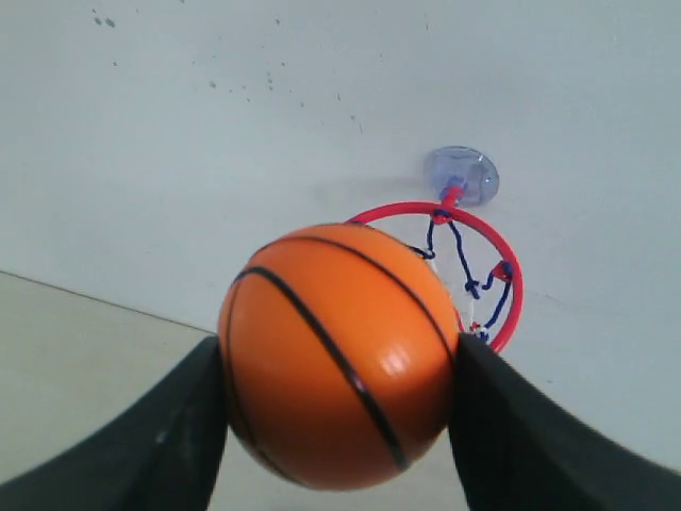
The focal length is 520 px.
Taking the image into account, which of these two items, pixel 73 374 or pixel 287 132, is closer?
pixel 287 132

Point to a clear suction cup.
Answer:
(462,175)

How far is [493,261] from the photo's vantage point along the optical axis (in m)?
0.30

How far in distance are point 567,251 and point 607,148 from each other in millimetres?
66

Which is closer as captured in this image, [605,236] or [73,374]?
[605,236]

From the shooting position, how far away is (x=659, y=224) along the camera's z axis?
0.825ft

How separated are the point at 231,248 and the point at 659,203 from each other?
29.0 centimetres

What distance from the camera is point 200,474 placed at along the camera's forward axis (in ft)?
0.30

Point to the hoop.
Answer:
[499,272]

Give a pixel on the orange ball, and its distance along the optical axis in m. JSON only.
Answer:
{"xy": [338, 358], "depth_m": 0.092}

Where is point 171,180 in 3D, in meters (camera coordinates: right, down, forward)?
(-0.123, -0.039, 0.387)

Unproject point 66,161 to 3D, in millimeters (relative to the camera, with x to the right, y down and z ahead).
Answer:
(-220, -59, 427)

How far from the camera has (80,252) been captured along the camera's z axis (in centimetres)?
53.2

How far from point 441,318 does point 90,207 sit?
1.413 ft

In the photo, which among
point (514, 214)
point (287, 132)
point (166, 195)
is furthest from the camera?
point (166, 195)

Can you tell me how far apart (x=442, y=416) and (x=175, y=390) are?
51 mm

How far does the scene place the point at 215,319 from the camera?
51.2 cm

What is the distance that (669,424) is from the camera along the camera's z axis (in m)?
0.34

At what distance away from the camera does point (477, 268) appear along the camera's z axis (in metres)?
0.31

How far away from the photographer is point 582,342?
324 mm
